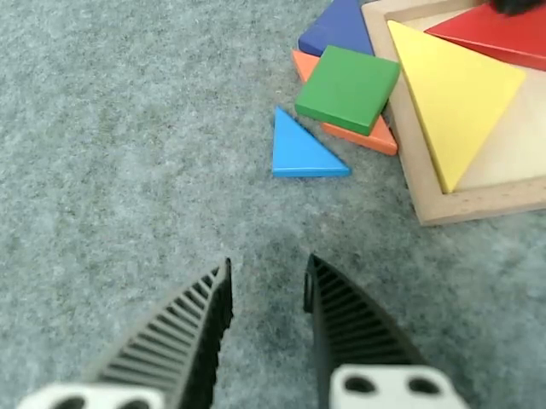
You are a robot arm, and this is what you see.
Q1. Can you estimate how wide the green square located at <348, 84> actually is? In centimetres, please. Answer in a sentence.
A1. The width across the green square located at <348, 84> works out to 3.4 cm.

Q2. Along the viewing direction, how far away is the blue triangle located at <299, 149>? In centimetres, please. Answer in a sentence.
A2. The distance between the lens and the blue triangle located at <299, 149> is 16.3 cm.

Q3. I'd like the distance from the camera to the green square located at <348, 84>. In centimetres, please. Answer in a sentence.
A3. Along the camera's viewing axis, the green square located at <348, 84> is 16.3 cm out.

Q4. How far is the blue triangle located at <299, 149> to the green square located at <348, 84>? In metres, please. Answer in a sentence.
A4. The distance of the blue triangle located at <299, 149> from the green square located at <348, 84> is about 0.034 m.

